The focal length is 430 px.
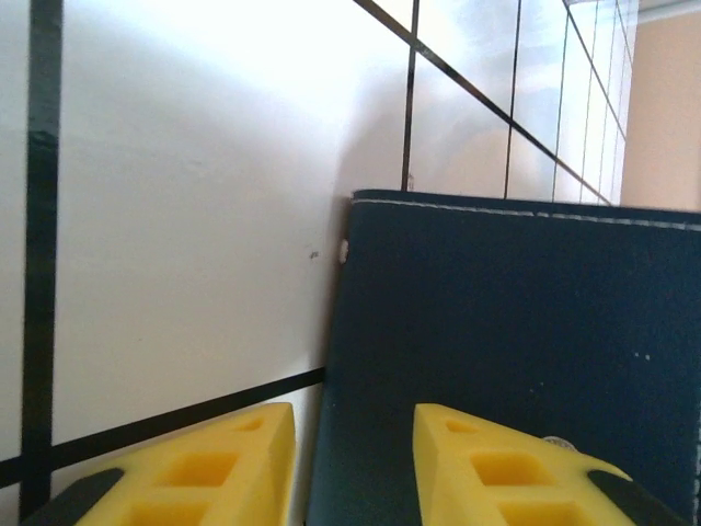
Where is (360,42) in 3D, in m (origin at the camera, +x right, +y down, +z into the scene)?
(0.003, -0.060, 0.116)

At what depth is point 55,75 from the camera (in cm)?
6.1

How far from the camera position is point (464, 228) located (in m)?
0.098

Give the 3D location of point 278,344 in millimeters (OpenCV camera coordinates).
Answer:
(-16, 18, 101)

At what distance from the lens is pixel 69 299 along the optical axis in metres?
0.065

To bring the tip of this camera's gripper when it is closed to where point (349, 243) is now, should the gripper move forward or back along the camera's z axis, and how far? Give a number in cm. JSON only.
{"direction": "forward", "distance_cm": 1.8}

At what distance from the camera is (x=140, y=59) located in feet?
0.232

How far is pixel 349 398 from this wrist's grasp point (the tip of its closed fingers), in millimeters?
14

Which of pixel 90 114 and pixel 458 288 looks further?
pixel 458 288

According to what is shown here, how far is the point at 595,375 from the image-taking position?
0.086m

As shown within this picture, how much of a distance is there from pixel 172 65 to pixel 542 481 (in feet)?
0.301

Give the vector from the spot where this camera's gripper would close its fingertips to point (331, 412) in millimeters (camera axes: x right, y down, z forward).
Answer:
(-6, 3, 16)

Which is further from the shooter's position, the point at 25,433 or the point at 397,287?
the point at 397,287

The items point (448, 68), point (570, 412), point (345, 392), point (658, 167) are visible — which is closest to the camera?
point (570, 412)

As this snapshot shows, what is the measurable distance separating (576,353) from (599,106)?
1.375 feet

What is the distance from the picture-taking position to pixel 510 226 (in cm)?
9.4

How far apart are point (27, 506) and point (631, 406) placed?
10.4 centimetres

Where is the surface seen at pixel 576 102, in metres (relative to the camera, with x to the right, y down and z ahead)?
(0.178, -0.127, 0.334)

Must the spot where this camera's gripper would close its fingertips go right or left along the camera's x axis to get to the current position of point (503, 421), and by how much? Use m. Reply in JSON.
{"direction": "right", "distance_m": 0.032}

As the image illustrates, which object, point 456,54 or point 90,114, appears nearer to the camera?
point 90,114

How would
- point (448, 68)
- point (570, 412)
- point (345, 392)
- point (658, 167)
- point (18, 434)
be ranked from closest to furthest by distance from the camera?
1. point (18, 434)
2. point (570, 412)
3. point (345, 392)
4. point (448, 68)
5. point (658, 167)

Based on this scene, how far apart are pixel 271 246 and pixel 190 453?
4.5cm

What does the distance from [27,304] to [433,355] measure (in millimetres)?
77

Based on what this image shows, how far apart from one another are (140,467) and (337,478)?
5.7 centimetres

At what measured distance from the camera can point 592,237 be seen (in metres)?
0.087

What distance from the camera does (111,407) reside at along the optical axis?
0.071 meters

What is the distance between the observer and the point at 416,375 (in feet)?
0.332
